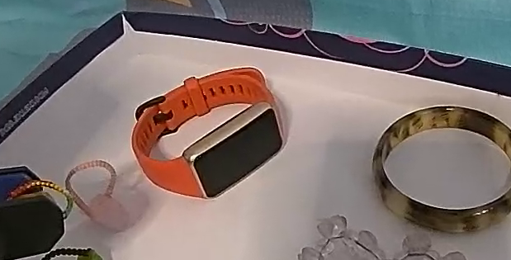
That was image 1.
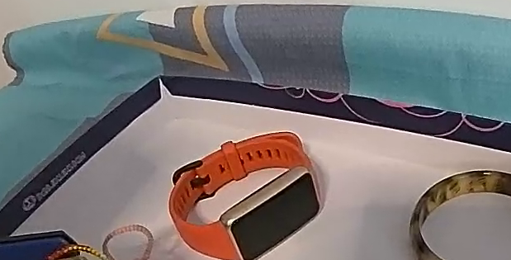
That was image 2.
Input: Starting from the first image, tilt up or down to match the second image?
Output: up
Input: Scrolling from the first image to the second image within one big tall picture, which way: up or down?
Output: up
